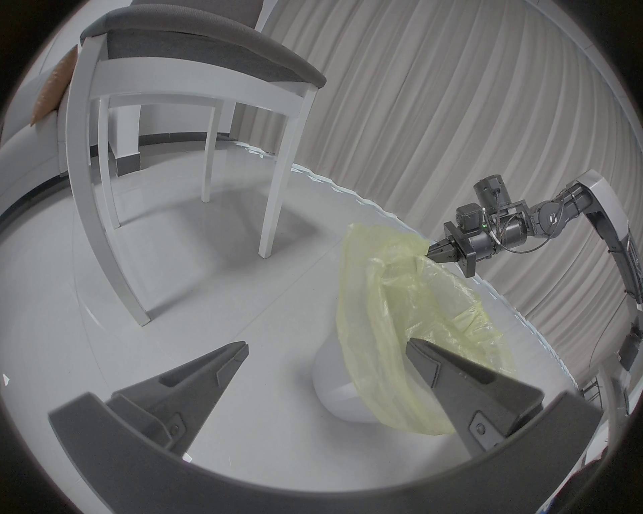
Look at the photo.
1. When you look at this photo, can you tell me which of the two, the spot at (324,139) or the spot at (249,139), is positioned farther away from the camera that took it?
The spot at (249,139)
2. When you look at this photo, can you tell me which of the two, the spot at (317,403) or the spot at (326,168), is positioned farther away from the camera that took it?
The spot at (326,168)
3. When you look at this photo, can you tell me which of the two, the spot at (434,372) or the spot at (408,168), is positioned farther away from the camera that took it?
The spot at (408,168)
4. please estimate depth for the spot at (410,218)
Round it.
Roughly 1.18 metres
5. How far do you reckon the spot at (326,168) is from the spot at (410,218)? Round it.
Roughly 0.77 metres
